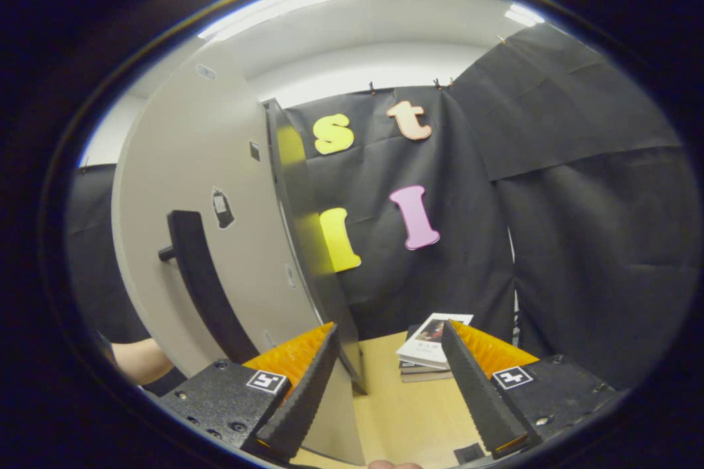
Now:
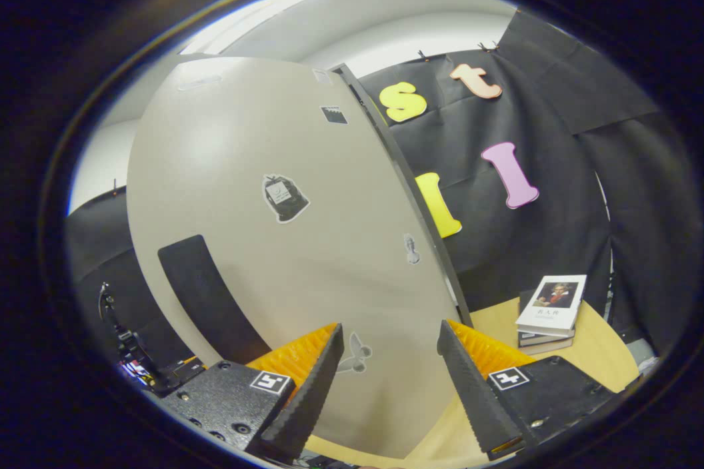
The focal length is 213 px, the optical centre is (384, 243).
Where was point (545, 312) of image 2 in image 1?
[425, 345]
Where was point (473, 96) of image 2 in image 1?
[400, 136]
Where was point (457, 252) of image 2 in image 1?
[351, 285]
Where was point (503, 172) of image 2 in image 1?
[406, 215]
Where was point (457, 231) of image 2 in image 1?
[355, 266]
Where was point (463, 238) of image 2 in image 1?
[360, 273]
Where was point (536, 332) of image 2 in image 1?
[416, 363]
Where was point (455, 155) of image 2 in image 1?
[366, 193]
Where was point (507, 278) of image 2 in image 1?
[405, 312]
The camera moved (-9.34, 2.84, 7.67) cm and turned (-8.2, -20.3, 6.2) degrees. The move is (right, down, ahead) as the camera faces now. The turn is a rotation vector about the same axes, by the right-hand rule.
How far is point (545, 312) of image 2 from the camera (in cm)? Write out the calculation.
In image 1: (425, 345)
Lens distortion: too large to triangulate
Estimated depth ≈ 42.1 cm
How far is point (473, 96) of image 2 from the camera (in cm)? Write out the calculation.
In image 1: (400, 136)
Lens distortion: too large to triangulate
Estimated depth ≈ 71.1 cm
